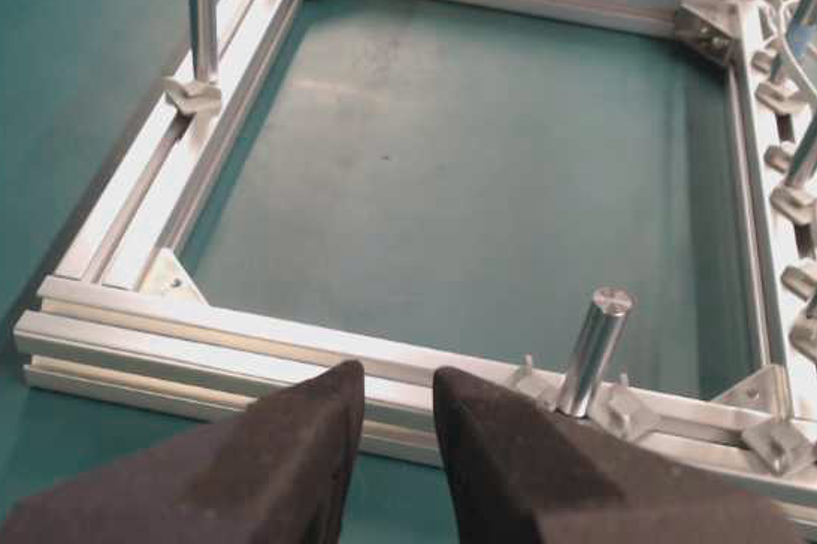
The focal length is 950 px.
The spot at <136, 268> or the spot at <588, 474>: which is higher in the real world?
the spot at <588, 474>
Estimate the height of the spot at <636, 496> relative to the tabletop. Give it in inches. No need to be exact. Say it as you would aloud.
nine inches
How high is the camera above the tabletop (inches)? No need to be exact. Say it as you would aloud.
eleven inches
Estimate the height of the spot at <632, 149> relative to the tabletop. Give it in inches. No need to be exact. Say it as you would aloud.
zero inches
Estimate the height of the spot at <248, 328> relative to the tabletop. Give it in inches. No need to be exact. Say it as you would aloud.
one inch
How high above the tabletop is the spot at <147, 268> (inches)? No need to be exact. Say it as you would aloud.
one inch
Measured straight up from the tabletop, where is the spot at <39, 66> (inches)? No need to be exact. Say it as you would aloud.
zero inches
